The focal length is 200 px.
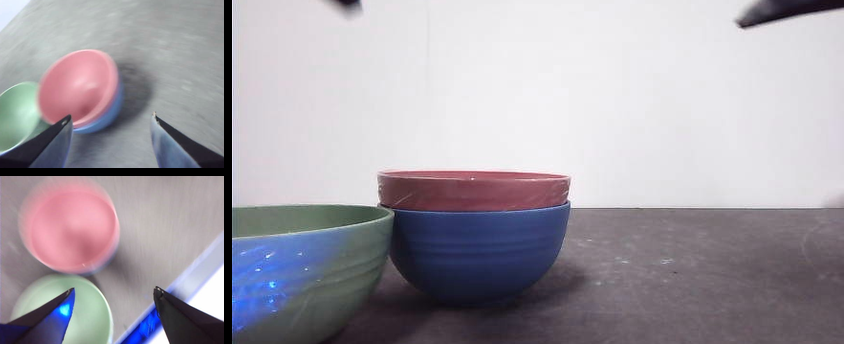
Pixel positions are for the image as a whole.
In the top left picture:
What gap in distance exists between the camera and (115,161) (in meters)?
0.340

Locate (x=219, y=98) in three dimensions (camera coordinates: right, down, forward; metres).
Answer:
(0.175, 0.023, 0.327)

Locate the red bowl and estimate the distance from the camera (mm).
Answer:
[79,86], 412 mm

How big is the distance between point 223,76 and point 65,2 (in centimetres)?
57.6

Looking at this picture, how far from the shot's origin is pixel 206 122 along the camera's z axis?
1.037 ft

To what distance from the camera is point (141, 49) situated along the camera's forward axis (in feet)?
1.475

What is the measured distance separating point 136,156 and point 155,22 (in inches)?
12.33

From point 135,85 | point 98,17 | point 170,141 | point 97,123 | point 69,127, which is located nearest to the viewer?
point 170,141

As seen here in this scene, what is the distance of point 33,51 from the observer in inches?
24.06

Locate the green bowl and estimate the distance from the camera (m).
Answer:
[8,118], 0.438 m

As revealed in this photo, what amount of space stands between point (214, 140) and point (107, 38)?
0.336 meters

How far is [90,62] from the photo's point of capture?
14.97 inches

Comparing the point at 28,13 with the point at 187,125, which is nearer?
the point at 187,125

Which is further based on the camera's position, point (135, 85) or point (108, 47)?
point (108, 47)

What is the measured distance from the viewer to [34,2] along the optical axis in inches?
31.78

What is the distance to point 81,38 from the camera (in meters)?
0.555

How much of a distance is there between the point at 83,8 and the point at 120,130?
1.438 ft

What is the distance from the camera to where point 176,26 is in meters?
0.446

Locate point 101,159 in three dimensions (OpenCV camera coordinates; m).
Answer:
(-0.018, 0.132, 0.351)
